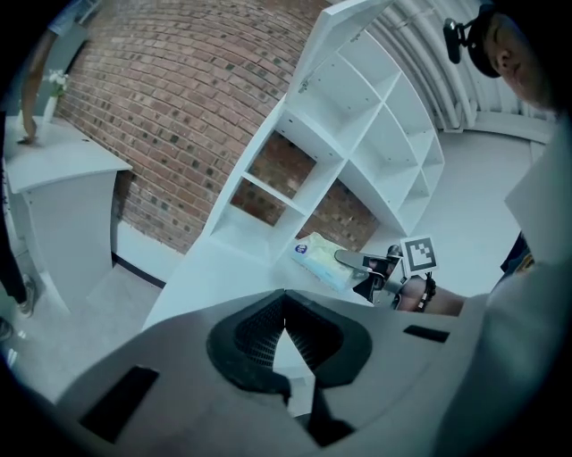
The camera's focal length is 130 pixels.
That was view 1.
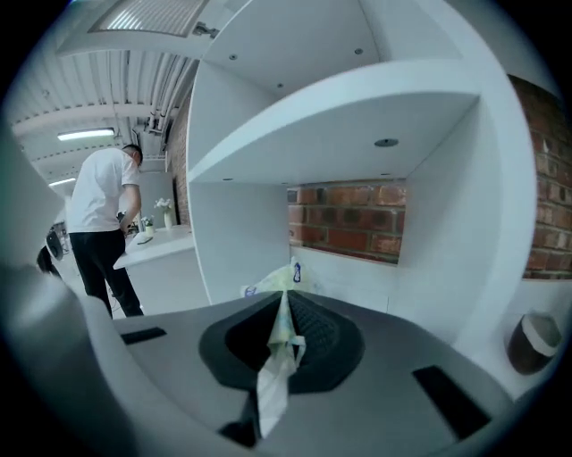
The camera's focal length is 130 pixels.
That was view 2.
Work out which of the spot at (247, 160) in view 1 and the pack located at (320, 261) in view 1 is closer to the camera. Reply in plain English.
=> The pack located at (320, 261) in view 1 is closest.
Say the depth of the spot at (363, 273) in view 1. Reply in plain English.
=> Maybe 24.1 centimeters.
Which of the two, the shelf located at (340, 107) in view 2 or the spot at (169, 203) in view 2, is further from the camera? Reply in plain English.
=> That's the spot at (169, 203) in view 2.
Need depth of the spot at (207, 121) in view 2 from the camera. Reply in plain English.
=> 16.7 centimeters.
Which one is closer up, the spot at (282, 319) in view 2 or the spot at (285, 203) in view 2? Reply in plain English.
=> Looks like the spot at (282, 319) in view 2.
